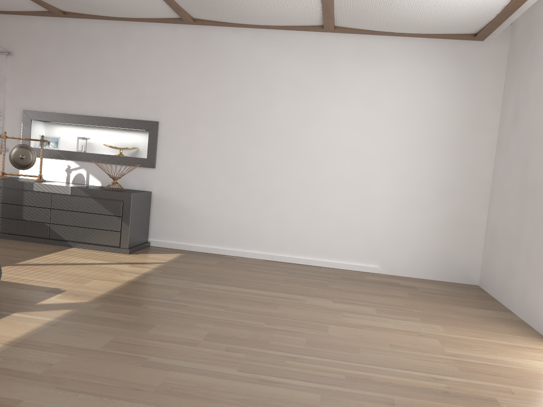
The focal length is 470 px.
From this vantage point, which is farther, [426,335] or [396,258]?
[396,258]

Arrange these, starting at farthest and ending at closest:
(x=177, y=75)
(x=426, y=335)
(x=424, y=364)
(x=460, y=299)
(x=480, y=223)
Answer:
(x=177, y=75)
(x=480, y=223)
(x=460, y=299)
(x=426, y=335)
(x=424, y=364)

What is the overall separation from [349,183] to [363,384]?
2884 mm

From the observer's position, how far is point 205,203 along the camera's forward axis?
5106 millimetres

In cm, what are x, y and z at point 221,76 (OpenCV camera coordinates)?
(-53, -135, 500)

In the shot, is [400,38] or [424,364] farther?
[400,38]

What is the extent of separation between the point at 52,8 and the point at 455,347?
473 cm

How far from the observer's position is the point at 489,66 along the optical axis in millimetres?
4630

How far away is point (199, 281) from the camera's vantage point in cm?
387

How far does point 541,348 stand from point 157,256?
11.0ft

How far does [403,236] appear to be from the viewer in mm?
4841

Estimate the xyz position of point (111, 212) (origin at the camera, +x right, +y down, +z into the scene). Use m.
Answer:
(-1.59, 0.09, 4.66)

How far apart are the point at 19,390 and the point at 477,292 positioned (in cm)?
392

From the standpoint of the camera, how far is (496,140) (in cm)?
466

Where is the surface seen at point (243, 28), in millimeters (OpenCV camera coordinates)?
(-292, -1840, 4937)

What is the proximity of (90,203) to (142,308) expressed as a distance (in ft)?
6.66

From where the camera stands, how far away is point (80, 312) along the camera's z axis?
2.85 m

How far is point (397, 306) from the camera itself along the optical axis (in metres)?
3.67

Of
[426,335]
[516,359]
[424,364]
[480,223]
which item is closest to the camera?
[424,364]

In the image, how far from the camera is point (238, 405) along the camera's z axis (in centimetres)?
192

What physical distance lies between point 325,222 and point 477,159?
164 cm

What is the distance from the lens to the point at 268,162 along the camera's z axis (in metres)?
4.99
